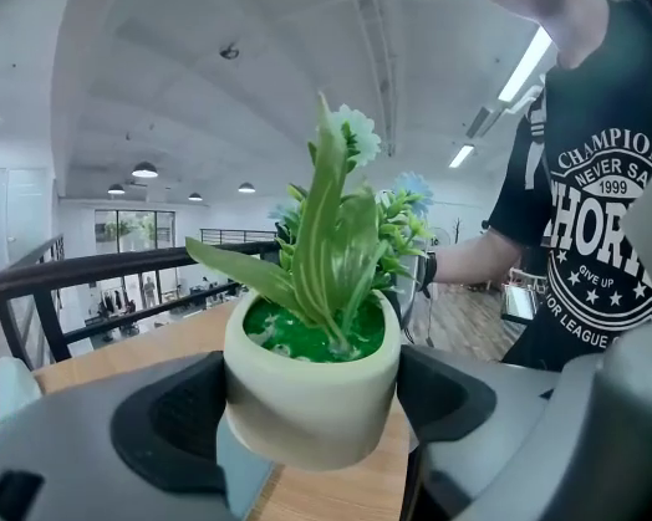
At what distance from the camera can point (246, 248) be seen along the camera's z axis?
40.78 inches

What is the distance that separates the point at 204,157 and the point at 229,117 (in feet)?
6.663

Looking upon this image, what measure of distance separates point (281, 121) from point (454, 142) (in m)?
4.004

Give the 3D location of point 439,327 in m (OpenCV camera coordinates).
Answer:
(1.577, 0.916, 2.334)

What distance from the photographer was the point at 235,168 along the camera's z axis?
5620mm

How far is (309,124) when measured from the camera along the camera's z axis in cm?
371.8

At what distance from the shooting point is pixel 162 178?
14.576ft

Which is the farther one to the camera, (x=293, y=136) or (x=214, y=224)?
(x=214, y=224)

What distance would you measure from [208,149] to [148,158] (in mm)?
1840

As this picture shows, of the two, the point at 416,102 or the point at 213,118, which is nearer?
the point at 416,102

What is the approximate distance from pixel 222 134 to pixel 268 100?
1.712 metres

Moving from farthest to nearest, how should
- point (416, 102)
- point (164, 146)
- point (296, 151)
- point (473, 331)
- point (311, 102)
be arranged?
point (296, 151) → point (164, 146) → point (311, 102) → point (416, 102) → point (473, 331)

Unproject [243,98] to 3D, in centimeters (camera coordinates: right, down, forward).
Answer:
(-145.7, -301.4, 262.5)

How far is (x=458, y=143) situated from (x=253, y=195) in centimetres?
620.4

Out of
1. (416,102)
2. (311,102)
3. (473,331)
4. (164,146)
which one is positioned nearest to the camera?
(473,331)

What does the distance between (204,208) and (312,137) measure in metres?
4.931

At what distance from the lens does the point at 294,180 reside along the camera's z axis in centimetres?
581.2

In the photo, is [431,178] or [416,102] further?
[431,178]

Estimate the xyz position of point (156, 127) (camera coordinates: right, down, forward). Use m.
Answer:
(-3.621, -2.957, 2.615)

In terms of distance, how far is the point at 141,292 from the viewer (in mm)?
4692

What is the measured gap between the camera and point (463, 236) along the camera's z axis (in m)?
4.643

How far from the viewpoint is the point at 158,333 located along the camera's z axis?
1.534 feet

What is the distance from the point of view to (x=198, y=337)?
1.659ft
